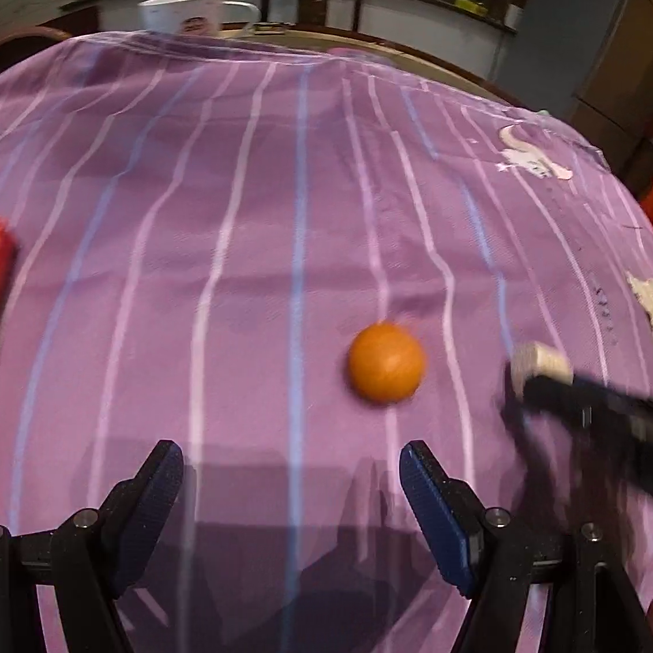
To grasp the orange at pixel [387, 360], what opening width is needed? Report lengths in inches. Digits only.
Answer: 1.3
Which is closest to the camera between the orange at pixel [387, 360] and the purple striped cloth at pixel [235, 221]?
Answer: orange
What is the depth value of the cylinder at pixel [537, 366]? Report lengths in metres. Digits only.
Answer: 0.141
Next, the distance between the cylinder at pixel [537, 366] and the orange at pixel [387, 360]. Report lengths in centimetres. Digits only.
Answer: 8.0
